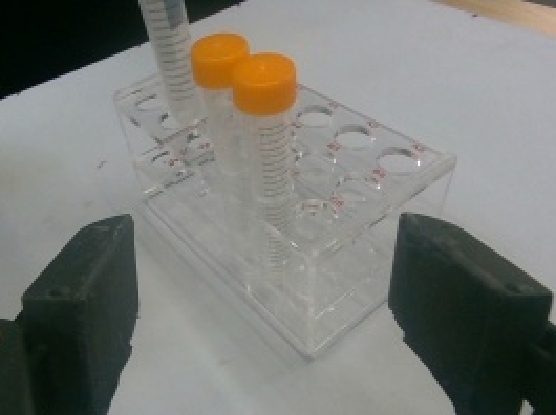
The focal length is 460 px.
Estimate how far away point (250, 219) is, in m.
0.198
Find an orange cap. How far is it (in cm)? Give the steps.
Location: (265, 82)
Edge pixels: (233, 83), (294, 83)
Span in the image = 294 − 233 = 61 px
Physical span ≈ 1.9 cm
Distance from the camera = focal length × physical span / span in the image = 460 × 1.9 / 61 = 14.3 cm
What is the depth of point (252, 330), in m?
0.223
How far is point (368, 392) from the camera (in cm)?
19.6
